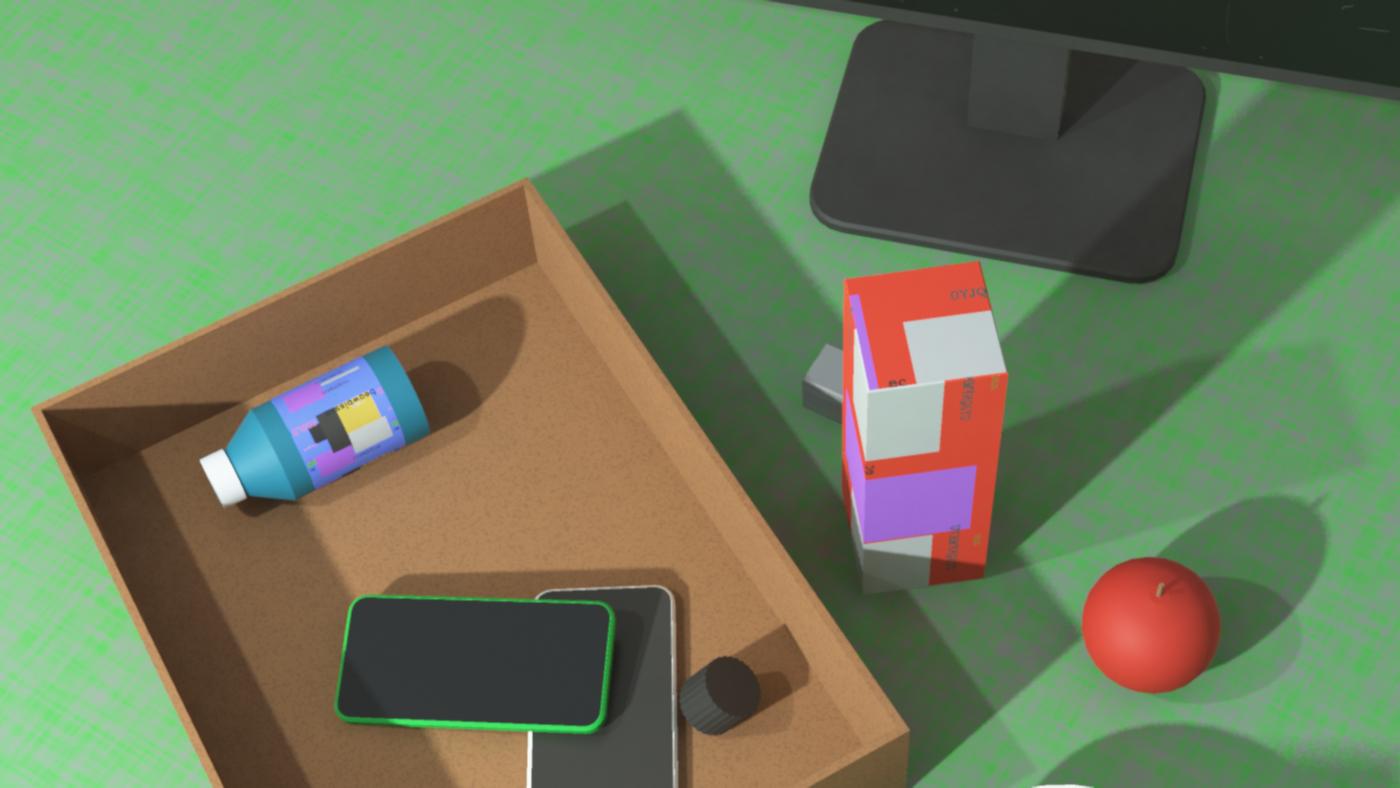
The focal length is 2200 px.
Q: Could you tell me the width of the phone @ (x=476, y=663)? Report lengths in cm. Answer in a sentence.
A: From the image, the width of the phone @ (x=476, y=663) is estimated at 6.9 centimetres.
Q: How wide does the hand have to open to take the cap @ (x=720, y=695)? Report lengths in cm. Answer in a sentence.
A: From the image, the width of the cap @ (x=720, y=695) is estimated at 4.1 centimetres.
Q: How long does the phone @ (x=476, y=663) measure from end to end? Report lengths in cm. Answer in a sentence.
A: In real life, the phone @ (x=476, y=663) is about 14.3 centimetres long.
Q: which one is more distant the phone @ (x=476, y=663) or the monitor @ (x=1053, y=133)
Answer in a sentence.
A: Seen from the camera, of the phone @ (x=476, y=663) and the monitor @ (x=1053, y=133) the further one is the monitor.
